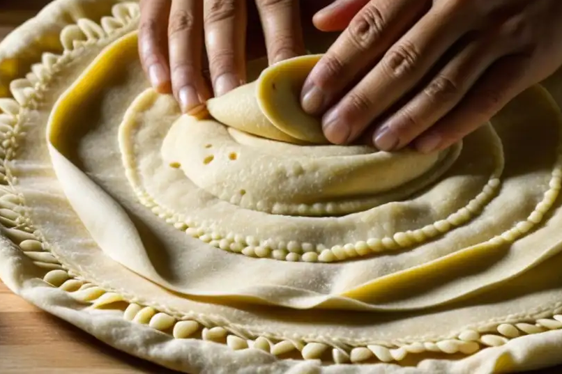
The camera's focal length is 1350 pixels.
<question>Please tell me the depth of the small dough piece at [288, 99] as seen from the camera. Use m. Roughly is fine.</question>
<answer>About 0.76 meters</answer>
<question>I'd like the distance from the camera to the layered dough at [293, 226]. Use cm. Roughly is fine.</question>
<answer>About 74 centimeters</answer>
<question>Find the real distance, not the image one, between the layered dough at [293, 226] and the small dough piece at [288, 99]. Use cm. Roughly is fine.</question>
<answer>About 7 centimeters</answer>
